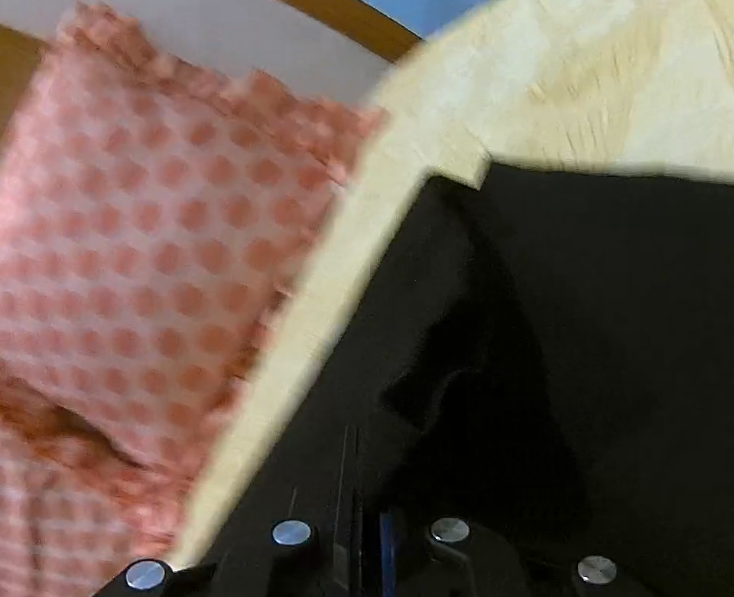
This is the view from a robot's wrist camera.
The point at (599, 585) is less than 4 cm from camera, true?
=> No.
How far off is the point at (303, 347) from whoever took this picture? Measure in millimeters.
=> Depth: 305 mm.
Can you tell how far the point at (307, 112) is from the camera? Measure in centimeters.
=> About 45.9 cm from the camera.
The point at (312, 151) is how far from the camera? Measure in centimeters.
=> Its depth is about 43.3 cm.
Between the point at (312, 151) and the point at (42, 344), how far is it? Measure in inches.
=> My estimate is 13.1 in.
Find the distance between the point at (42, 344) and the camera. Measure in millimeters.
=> 392 mm.
